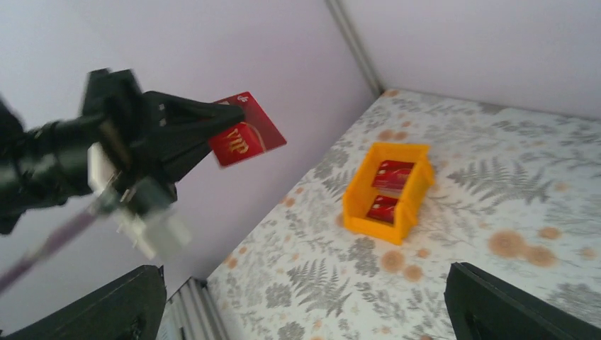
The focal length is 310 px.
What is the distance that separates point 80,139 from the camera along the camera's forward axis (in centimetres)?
20.6

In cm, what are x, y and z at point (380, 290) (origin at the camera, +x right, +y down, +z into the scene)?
(13.0, 19.6, 50.3)

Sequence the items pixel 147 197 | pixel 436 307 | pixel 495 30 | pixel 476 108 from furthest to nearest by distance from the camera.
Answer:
pixel 476 108
pixel 495 30
pixel 436 307
pixel 147 197

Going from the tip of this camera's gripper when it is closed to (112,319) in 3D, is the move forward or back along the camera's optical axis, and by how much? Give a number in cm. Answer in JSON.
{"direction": "back", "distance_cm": 2.3}

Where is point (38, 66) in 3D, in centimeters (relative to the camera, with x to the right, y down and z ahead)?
(-43.6, -17.7, 49.9)

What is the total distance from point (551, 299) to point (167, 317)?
0.761m

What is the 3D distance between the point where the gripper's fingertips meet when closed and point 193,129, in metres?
0.164

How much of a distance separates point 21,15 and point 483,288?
68.1cm

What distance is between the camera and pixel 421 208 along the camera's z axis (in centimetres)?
55.9

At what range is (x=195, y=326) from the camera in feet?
2.199

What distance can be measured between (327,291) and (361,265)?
0.079 m

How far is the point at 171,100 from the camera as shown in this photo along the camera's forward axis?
23.9 cm

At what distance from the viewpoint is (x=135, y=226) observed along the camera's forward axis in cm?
17.1

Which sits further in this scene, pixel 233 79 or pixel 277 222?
pixel 277 222

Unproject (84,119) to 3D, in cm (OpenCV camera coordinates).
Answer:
(-13.6, -3.3, 18.8)

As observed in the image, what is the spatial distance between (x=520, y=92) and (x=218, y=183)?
2.148ft

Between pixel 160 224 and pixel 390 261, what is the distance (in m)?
0.438

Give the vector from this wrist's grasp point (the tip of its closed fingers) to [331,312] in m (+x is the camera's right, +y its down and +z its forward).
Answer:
(0.049, 0.208, 0.431)

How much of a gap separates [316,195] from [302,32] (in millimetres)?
387

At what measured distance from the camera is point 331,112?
0.835m

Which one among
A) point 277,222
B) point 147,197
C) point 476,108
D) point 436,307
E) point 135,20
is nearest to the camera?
point 147,197

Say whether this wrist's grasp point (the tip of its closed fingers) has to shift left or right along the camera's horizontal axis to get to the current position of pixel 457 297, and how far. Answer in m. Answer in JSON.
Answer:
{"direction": "right", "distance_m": 0.046}

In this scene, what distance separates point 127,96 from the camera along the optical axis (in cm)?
22.0

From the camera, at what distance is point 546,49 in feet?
1.529

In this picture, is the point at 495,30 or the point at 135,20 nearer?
the point at 495,30

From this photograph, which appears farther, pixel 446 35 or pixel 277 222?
pixel 277 222

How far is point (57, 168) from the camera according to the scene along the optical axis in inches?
7.99
